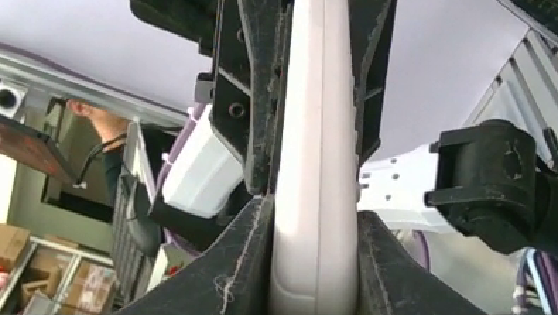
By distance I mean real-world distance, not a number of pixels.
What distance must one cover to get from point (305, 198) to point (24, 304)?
13.766 feet

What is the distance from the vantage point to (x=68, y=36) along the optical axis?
0.79 metres

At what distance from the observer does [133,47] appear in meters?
0.79

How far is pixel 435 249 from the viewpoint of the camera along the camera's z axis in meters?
0.78

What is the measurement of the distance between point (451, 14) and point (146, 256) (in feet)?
1.57

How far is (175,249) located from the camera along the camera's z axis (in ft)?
2.37

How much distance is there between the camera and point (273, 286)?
0.11 m

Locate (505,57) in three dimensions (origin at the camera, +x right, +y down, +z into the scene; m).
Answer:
(0.288, -0.127, 0.754)

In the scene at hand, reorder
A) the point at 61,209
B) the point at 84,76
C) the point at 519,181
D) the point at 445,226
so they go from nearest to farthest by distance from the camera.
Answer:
1. the point at 519,181
2. the point at 445,226
3. the point at 84,76
4. the point at 61,209

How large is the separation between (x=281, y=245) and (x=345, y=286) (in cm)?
1.4

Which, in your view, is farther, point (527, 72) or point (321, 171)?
point (527, 72)

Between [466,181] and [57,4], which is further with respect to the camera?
[57,4]

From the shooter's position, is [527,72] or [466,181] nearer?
[466,181]

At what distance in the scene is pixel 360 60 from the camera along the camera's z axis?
201mm

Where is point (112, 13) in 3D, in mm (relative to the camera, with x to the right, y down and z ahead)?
(-202, -176, 758)

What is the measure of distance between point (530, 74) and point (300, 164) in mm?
643

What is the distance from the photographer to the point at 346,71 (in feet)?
0.50

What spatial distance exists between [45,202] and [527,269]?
4532 mm

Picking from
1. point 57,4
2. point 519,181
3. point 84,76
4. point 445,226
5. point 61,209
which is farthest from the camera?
point 61,209

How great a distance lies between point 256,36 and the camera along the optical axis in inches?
7.97

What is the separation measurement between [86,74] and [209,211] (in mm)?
361

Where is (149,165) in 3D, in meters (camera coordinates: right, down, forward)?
(-0.163, 0.010, 0.789)

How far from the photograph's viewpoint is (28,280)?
4012 mm
